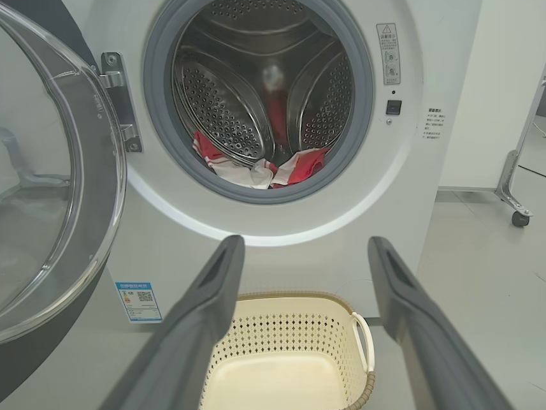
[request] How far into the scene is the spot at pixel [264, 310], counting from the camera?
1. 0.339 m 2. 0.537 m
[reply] 2. 0.537 m
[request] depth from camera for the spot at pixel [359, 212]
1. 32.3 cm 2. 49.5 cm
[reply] 2. 49.5 cm
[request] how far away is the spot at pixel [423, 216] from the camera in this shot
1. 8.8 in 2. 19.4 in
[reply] 2. 19.4 in
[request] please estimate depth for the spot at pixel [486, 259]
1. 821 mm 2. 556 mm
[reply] 1. 821 mm
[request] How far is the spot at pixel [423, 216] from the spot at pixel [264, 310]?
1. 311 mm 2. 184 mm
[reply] 1. 311 mm
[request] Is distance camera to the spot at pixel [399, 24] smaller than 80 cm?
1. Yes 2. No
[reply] 1. Yes
